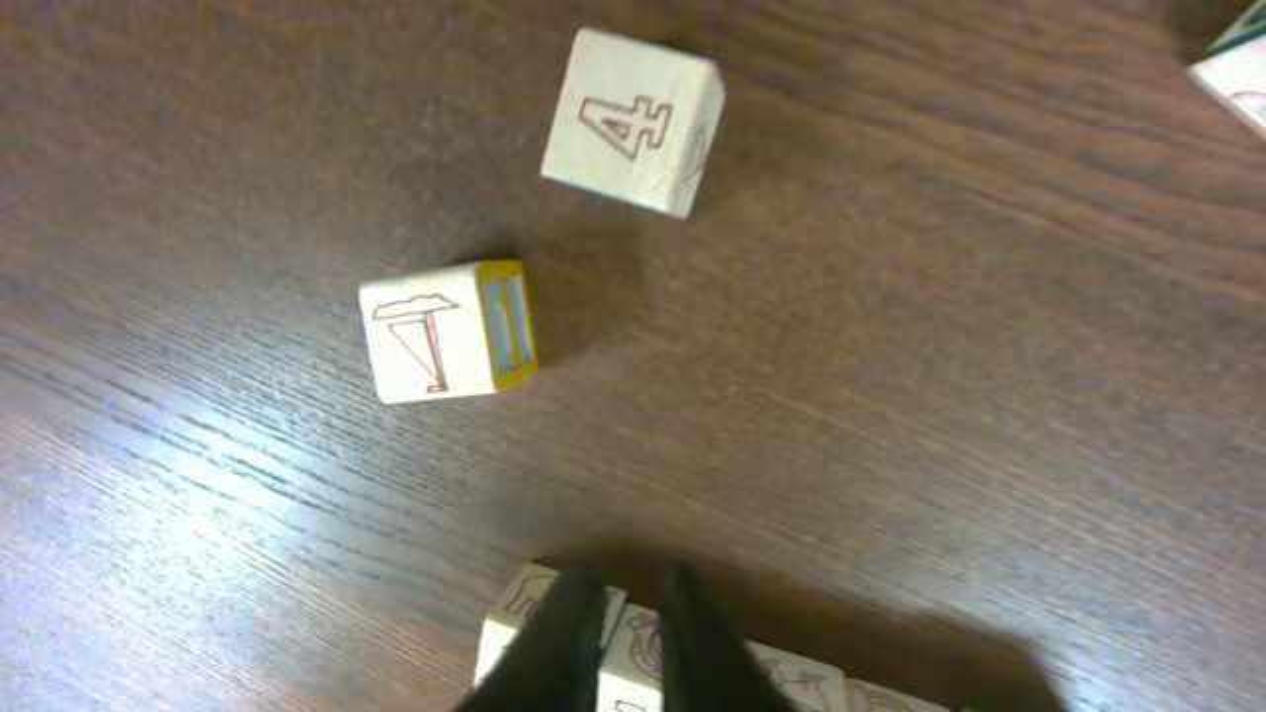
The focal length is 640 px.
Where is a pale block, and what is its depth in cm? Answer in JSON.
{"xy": [643, 89], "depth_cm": 12.8}
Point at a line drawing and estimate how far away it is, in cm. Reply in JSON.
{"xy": [614, 119], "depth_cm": 13.0}
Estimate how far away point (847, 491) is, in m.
0.163
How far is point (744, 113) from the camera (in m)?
0.153
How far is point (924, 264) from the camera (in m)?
0.150
